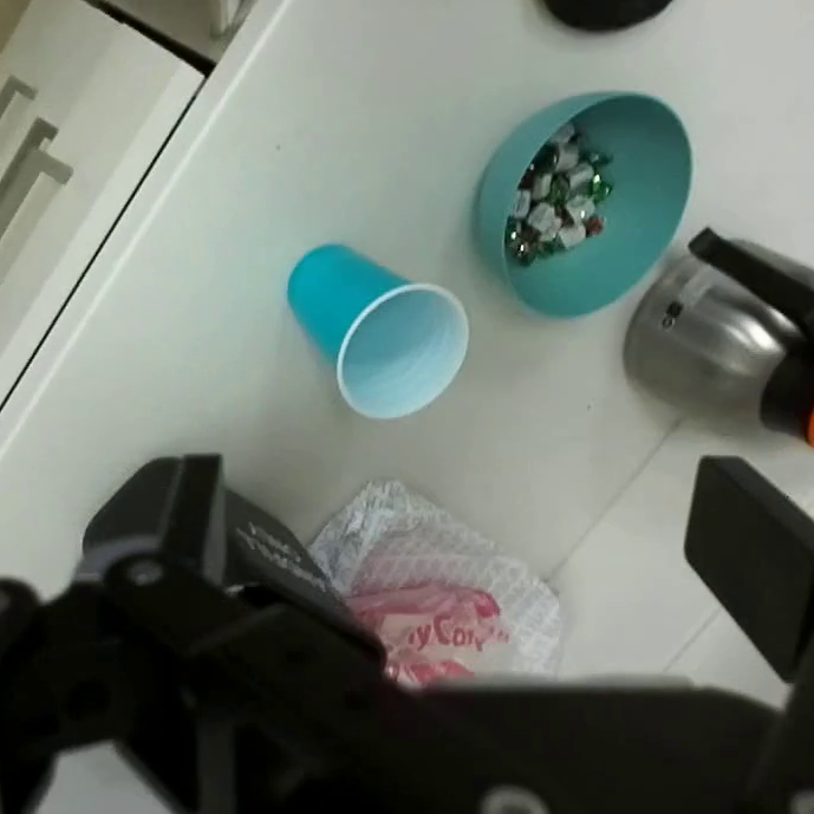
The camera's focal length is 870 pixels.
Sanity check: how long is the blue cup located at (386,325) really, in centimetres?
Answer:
12.7 centimeters
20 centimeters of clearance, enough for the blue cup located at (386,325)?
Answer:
Yep
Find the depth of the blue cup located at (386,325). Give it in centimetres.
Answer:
58.5 centimeters
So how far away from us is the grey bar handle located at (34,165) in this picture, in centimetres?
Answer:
65.2 centimeters
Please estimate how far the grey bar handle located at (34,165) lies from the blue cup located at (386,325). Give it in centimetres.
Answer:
29.4 centimeters
